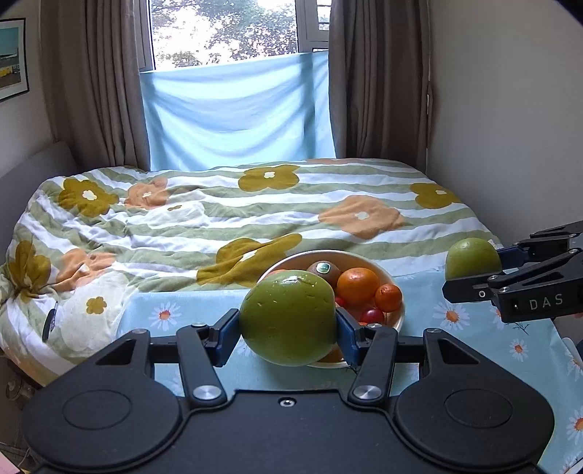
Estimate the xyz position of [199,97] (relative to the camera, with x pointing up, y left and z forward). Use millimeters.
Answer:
(888, 503, 1319)

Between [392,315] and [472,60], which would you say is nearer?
[392,315]

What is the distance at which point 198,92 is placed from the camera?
4.265 ft

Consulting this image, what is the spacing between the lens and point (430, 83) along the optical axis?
1.102m

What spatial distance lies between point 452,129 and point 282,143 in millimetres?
960

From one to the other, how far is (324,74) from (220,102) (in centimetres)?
61.3

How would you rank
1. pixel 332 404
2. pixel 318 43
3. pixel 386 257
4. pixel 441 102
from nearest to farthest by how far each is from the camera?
1. pixel 332 404
2. pixel 386 257
3. pixel 441 102
4. pixel 318 43

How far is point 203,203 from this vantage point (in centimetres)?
101.2

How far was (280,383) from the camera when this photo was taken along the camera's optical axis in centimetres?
28.9

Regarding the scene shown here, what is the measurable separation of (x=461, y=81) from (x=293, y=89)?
909 millimetres

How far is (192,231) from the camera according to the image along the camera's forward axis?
2.951ft

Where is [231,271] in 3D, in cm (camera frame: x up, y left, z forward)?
(-4.8, 14.6, 70.2)

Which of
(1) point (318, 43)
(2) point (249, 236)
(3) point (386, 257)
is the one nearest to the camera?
(3) point (386, 257)

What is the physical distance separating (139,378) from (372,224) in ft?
2.788

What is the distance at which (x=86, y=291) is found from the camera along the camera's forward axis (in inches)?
25.39

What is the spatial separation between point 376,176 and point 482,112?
0.594 meters

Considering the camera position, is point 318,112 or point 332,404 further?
point 318,112

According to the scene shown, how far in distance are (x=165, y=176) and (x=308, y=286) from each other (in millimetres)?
1309

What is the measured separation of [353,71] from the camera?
117.1 centimetres

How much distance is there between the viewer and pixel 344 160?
4.310ft

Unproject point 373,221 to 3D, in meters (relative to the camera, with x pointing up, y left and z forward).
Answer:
(0.103, -0.280, 0.857)

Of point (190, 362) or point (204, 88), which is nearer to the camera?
point (190, 362)

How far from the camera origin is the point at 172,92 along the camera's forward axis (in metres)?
1.275
